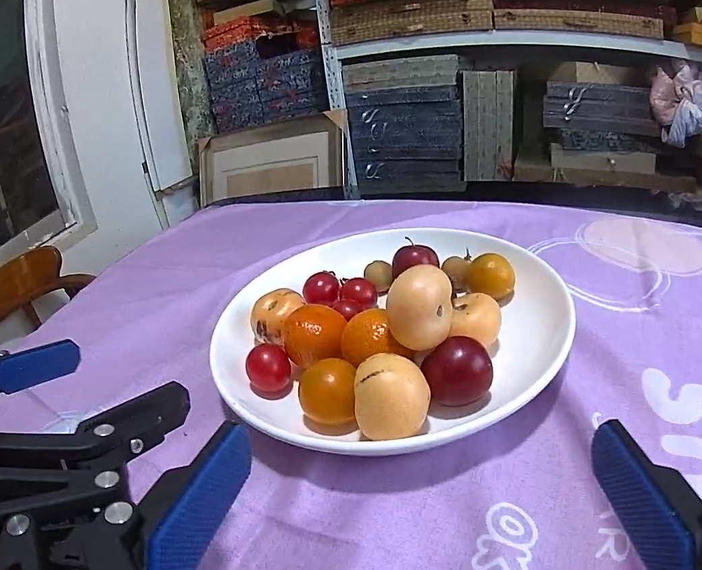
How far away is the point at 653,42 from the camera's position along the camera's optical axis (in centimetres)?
83.0

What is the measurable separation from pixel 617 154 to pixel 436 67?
0.64m

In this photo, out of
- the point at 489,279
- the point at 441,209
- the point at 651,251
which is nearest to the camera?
the point at 489,279

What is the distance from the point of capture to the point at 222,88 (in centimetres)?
156.1

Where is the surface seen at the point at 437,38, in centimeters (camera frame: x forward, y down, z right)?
(111.7, -77.6, 23.7)

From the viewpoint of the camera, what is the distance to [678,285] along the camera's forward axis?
0.29 metres

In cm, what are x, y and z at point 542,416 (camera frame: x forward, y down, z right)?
(21.3, 7.7, 10.9)

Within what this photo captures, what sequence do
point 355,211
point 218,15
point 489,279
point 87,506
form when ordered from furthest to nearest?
point 218,15 → point 355,211 → point 489,279 → point 87,506

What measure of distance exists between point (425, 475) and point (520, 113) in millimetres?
1332

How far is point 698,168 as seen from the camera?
2.994 ft

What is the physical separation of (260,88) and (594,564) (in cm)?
171.6

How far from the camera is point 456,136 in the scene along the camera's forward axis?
4.205ft

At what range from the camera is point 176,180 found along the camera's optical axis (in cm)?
156.5

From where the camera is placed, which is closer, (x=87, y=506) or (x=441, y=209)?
(x=87, y=506)

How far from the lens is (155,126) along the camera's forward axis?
1.41 meters

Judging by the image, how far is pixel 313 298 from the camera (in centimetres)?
33.8

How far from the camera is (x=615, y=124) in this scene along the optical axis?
39.77 inches

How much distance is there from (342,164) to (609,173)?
34.44 inches

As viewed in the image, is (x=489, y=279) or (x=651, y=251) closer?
(x=489, y=279)

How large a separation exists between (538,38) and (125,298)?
1.23 metres

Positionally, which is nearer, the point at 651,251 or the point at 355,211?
the point at 651,251

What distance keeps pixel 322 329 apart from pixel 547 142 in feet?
4.19

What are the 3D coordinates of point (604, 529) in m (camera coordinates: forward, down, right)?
(0.142, 0.115, 0.115)
